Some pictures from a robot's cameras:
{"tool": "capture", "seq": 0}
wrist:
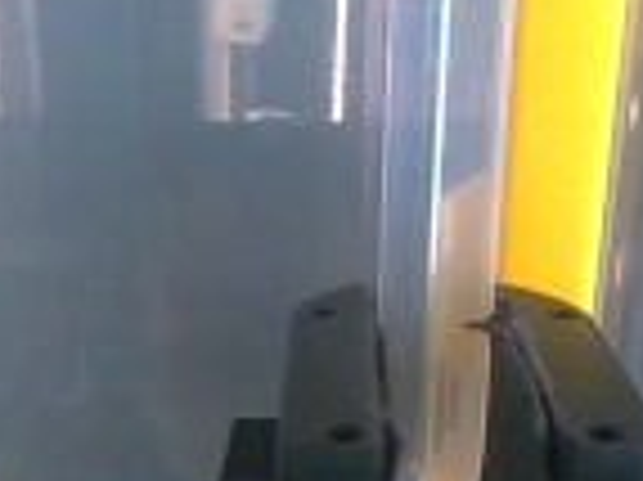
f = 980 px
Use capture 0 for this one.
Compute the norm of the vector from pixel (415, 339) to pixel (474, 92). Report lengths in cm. about 2.3 centimetres
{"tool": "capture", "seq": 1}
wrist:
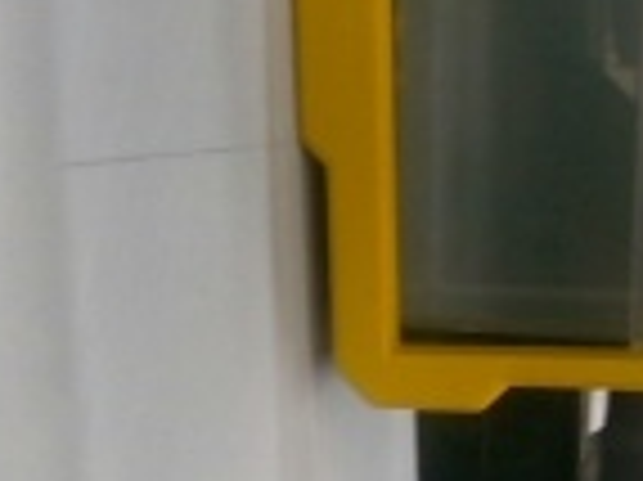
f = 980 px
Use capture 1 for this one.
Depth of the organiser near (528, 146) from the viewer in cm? about 27.5 centimetres
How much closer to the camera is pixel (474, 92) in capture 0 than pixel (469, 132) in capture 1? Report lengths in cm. 19.2 centimetres
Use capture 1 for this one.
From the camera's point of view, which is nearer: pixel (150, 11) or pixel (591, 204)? pixel (150, 11)
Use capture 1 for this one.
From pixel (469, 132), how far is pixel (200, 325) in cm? about 10.5 centimetres
